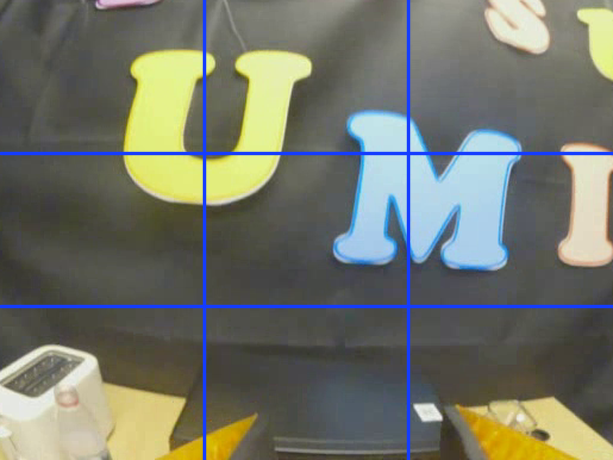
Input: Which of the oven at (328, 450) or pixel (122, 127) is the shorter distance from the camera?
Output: the oven at (328, 450)
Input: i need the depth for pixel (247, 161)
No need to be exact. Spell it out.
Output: sixty-seven centimetres
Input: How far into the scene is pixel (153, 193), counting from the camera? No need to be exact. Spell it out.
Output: sixty-six centimetres
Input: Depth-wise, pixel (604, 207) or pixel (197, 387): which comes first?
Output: pixel (197, 387)
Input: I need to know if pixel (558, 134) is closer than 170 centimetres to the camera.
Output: yes
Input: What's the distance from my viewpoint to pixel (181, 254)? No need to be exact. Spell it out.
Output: sixty-seven centimetres
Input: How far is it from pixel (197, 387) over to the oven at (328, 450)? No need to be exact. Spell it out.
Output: twenty centimetres
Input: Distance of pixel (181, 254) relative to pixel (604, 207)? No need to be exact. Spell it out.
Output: ninety-four centimetres
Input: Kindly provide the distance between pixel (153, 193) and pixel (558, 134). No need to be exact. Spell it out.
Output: eighty-six centimetres
